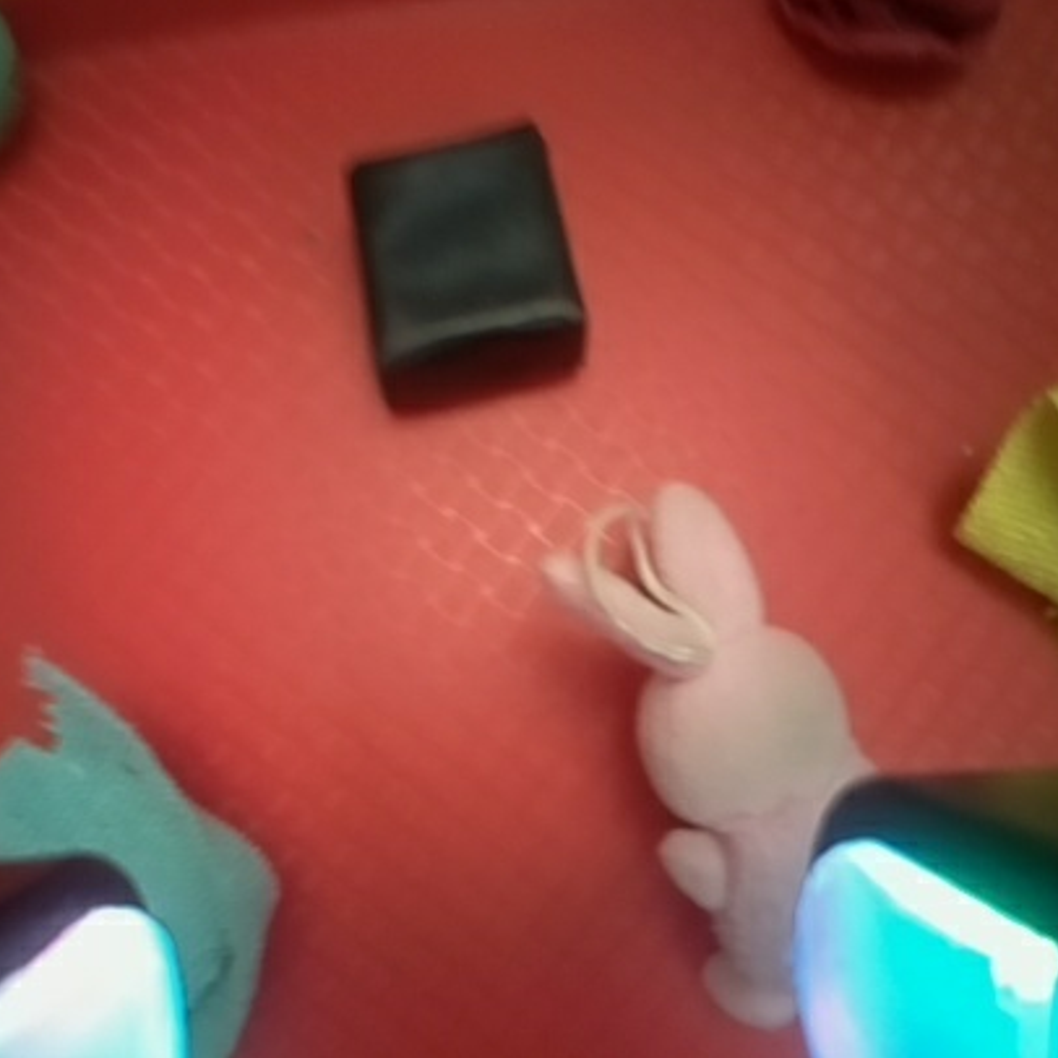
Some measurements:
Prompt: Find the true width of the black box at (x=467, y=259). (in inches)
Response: 1.6 inches.

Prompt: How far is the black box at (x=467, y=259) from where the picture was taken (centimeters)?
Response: 16.5 centimeters.

